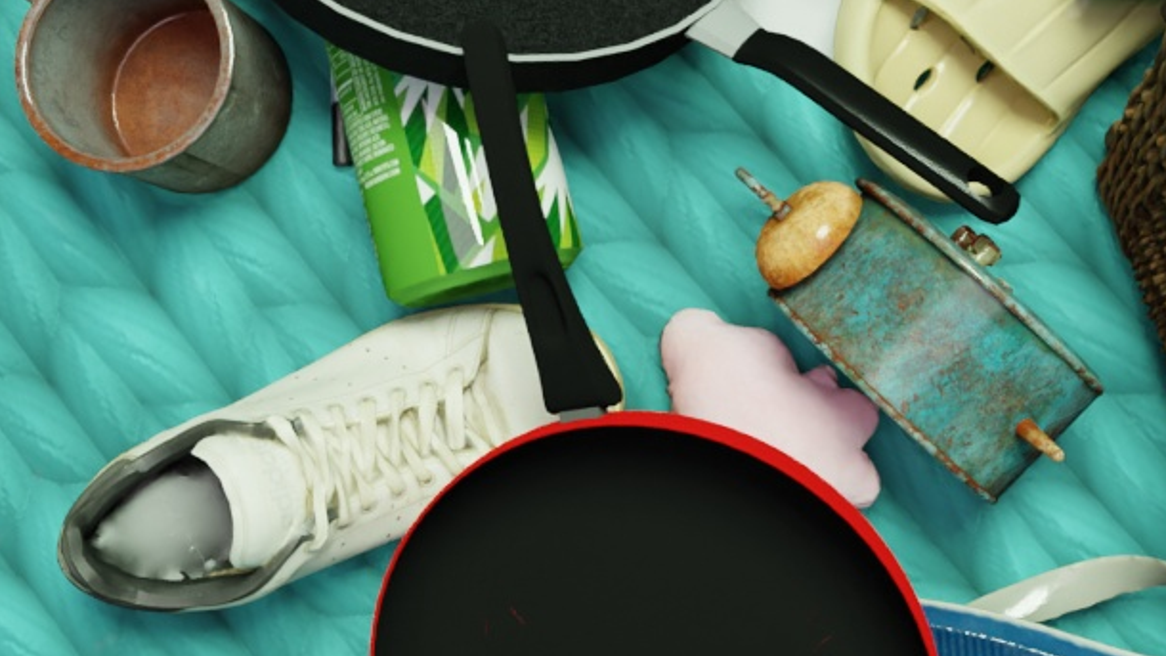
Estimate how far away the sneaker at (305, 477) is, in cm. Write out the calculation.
Opposite edges: (72, 585), (535, 355)
Actual size across the line of sight ≈ 20.6 cm
Apparent size = √((535 − 72)² + (585 − 355)²) = 517 px
Focal length ≈ 1750 px
Depth = focal length × actual size / apparent size = 1750 × 20.6 / 517 = 69.7 cm
